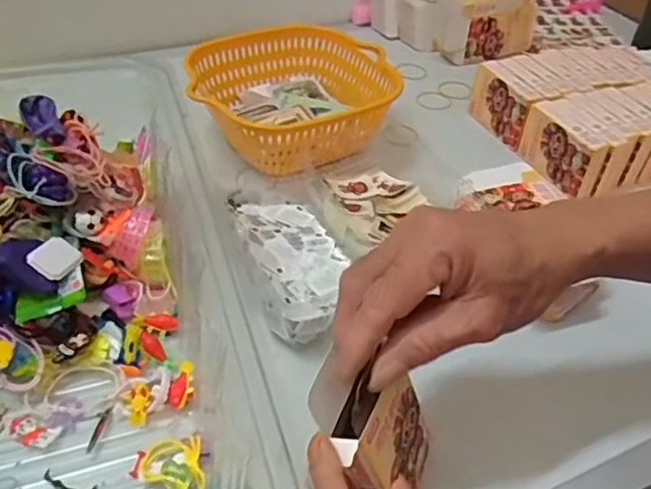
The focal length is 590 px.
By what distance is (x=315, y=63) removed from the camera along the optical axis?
736mm

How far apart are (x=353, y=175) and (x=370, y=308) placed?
1.106 ft

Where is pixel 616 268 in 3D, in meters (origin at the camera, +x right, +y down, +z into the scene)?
(0.163, 0.013, 0.330)

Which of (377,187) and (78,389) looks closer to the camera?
(78,389)

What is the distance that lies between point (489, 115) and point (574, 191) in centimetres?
15.4

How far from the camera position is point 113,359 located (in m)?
0.433

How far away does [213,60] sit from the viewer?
0.678 metres

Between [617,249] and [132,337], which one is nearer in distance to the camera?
[617,249]

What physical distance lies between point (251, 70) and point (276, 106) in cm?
6.9

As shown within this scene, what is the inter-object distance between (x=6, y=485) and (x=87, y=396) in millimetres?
73

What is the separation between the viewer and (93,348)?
42.7cm

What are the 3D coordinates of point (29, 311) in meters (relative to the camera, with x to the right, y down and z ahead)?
(-0.207, 0.047, 0.411)

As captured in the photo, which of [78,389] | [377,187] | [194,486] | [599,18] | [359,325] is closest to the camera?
[359,325]

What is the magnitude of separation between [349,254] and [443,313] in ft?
0.776

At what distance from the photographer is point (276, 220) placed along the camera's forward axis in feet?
1.789

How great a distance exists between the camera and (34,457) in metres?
0.376

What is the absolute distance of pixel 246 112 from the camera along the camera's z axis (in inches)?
26.62

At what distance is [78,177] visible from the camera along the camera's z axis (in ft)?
1.469

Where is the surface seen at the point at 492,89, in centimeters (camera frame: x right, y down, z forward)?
(19.8, -18.4, 69.9)

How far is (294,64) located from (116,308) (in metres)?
0.408

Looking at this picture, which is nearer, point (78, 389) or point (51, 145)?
point (78, 389)

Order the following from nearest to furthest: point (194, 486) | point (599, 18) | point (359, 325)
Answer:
1. point (359, 325)
2. point (194, 486)
3. point (599, 18)

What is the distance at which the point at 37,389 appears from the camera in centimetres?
40.6
